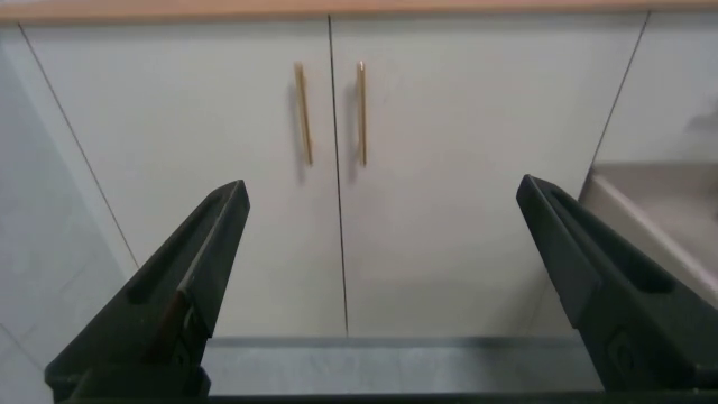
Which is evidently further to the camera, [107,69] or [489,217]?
[489,217]

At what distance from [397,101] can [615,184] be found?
0.395 metres

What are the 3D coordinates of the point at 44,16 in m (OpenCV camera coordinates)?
(-0.393, -0.237, 0.444)

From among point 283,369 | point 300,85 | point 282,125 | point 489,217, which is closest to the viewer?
point 300,85

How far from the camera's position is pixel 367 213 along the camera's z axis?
62.6cm

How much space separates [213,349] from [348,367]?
33.7cm

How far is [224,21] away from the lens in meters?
0.455

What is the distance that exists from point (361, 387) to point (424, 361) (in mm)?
160

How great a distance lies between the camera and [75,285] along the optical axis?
59.3cm

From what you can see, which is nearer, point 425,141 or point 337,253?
point 425,141

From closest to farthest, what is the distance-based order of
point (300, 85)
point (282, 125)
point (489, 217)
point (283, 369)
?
point (300, 85)
point (282, 125)
point (489, 217)
point (283, 369)

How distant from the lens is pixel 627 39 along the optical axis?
0.474 metres

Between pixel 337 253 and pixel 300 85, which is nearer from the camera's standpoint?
pixel 300 85

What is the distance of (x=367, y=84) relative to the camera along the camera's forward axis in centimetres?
50.3

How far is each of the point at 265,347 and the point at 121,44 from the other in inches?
27.91

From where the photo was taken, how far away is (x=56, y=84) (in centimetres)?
49.8

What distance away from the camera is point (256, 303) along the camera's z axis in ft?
2.447

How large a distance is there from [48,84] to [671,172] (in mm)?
955

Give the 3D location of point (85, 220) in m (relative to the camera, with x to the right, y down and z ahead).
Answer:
(-0.466, 0.023, 0.609)

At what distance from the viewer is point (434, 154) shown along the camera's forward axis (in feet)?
1.851

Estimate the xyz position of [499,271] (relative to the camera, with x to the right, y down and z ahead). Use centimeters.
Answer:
(26.9, 12.4, 70.7)

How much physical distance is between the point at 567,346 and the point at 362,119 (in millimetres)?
770

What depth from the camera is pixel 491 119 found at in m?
0.534
